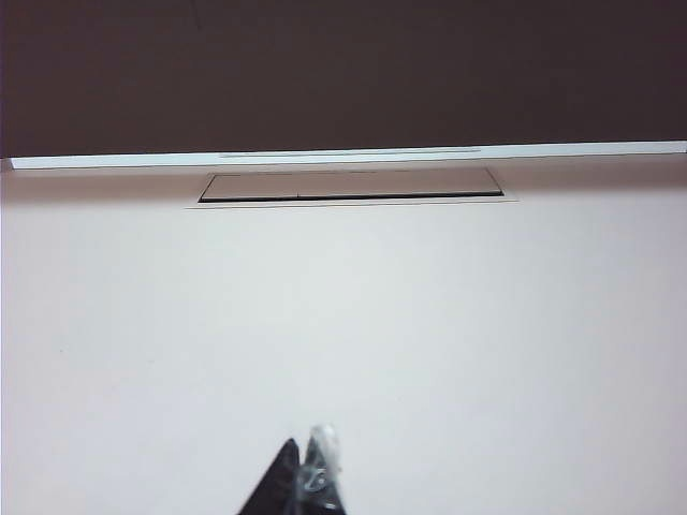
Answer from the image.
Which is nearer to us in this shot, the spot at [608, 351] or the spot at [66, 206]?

the spot at [608, 351]

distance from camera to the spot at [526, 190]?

60.4cm

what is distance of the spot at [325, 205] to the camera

57.9cm

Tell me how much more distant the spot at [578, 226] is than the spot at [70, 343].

14.6cm

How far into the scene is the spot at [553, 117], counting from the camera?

66.3cm

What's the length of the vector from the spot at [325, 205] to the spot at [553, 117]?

33.9cm

